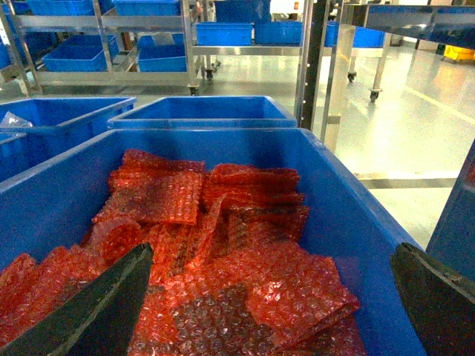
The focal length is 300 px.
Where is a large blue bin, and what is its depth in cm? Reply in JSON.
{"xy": [179, 111], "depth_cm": 97.0}
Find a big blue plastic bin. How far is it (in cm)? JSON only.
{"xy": [52, 200], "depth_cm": 33.6}
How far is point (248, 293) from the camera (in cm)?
24.8
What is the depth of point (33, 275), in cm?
24.7
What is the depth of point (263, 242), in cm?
36.8
